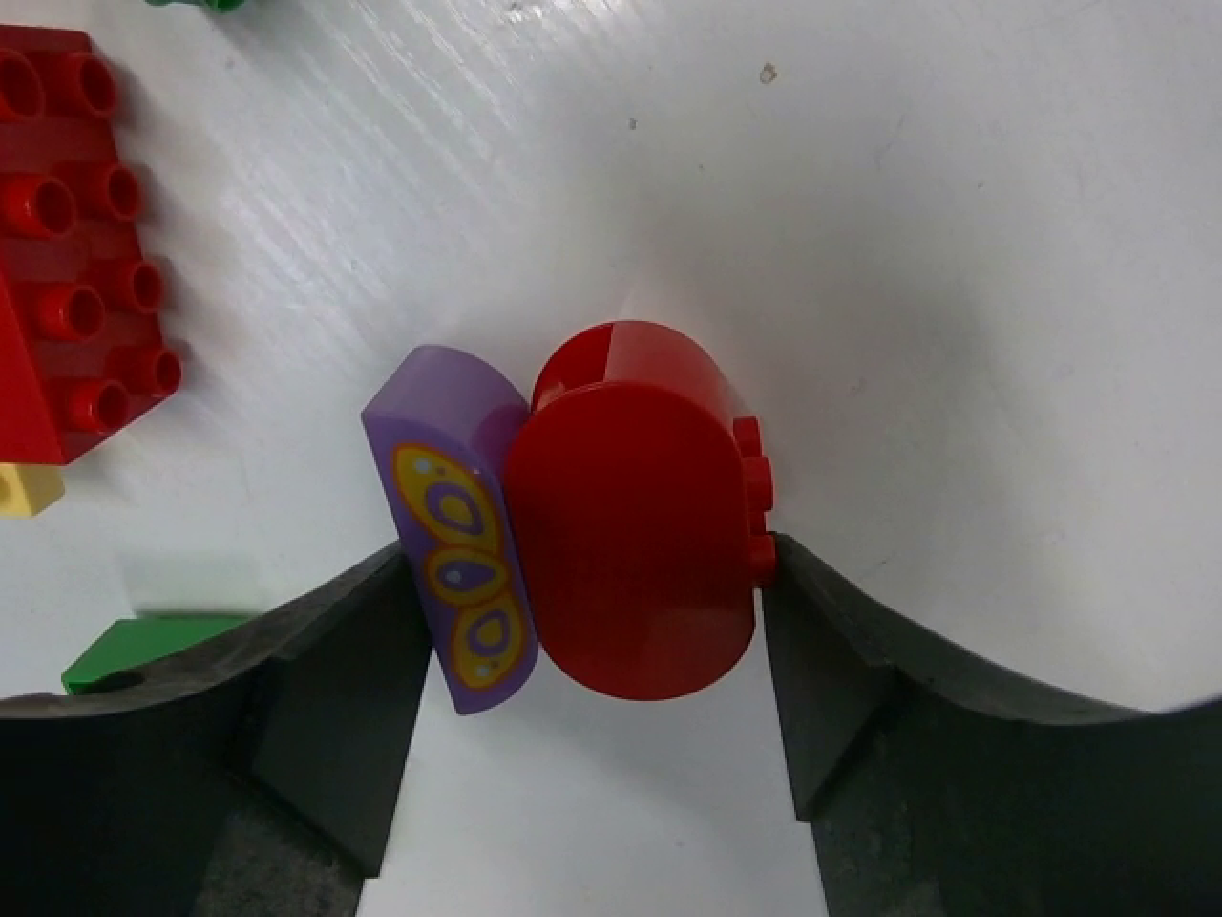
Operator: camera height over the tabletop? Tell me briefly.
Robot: The lens's height over the tabletop is 13.3 cm.
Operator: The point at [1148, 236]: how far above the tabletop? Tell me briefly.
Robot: Relative to the tabletop, the height of the point at [1148, 236] is 0.0 cm.
